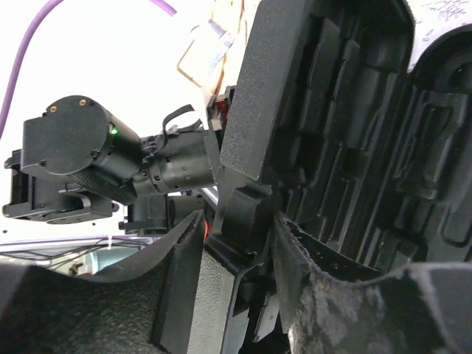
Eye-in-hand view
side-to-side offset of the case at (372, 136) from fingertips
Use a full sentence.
The side offset from the fingertips to the case at (372, 136) works out to 88 millimetres to the right.
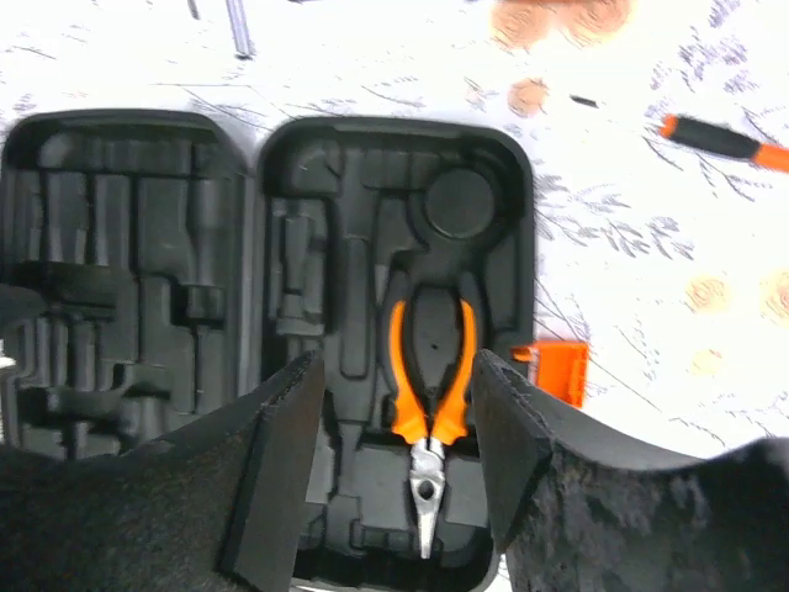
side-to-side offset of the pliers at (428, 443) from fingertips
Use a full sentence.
The side offset from the fingertips to the pliers at (428, 443) works out to 17 millimetres to the right.
